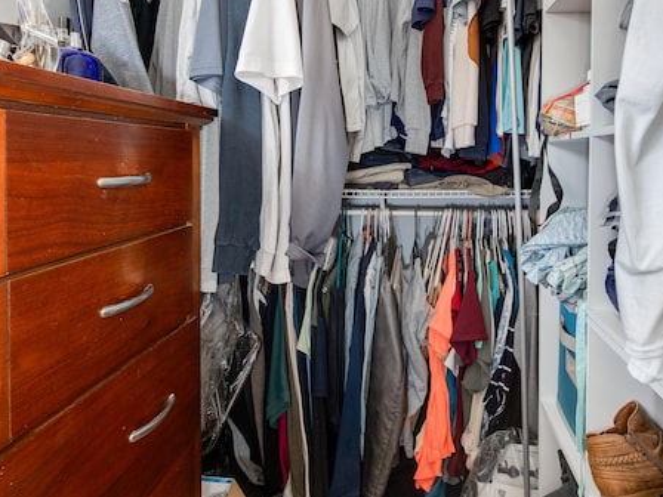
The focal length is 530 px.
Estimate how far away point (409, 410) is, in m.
1.432
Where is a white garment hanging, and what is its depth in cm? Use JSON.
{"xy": [274, 88], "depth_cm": 124.2}
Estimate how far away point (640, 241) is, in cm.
68.9
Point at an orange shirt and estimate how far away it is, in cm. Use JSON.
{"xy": [438, 388], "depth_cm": 139.6}
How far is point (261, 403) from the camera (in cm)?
143.6
